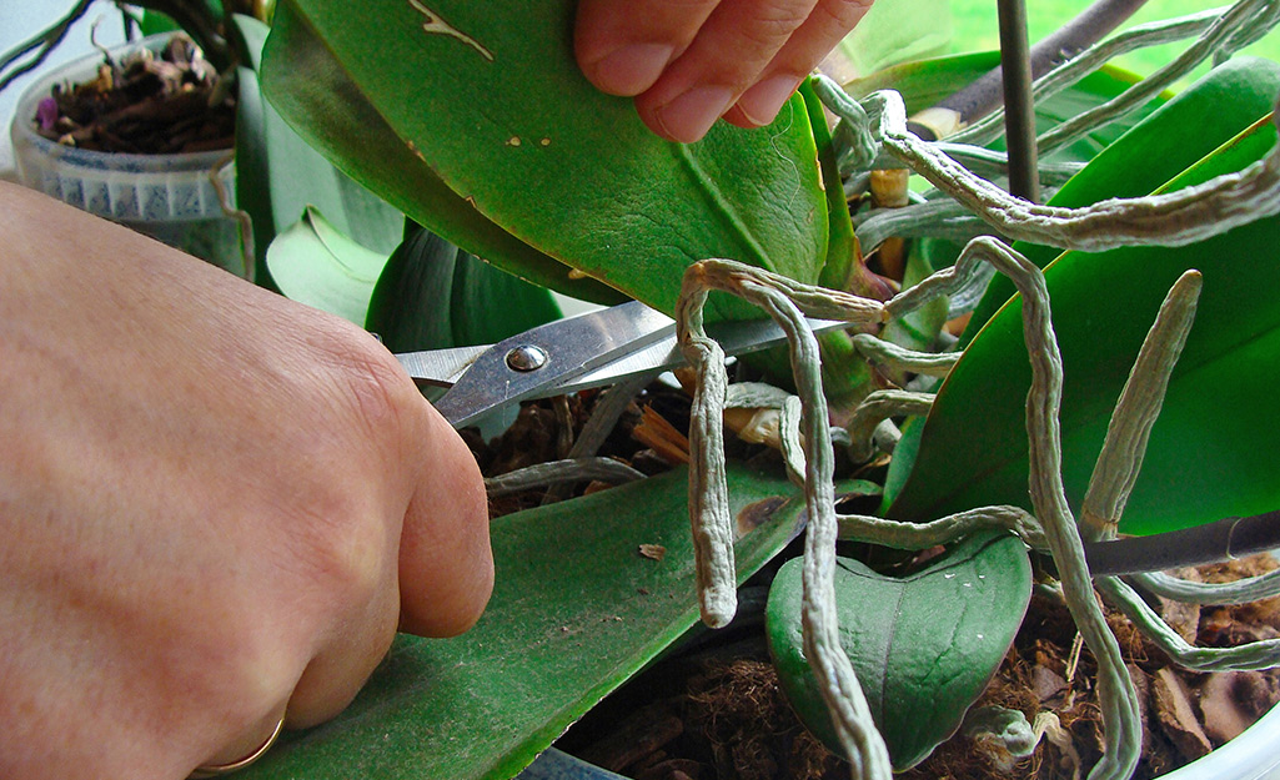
Question: Identify whichever of the plant pot seen at (131,176) and the pair of scissors seen at (572,358) lies farther from the camera.
Answer: the plant pot

Question: Based on this photo, what's the distance between the metal blade seen at (673,358) and the gold ring seen at (241,761), in inches?
Answer: approx. 5.0 inches

Question: How far is the metal blade seen at (673,358) from where the picture was taken, in inches?
Answer: approx. 11.5 inches

Question: If I'm looking through this camera, how far away is the gold ring seen at (241,761), in inches?
Answer: approx. 8.5 inches

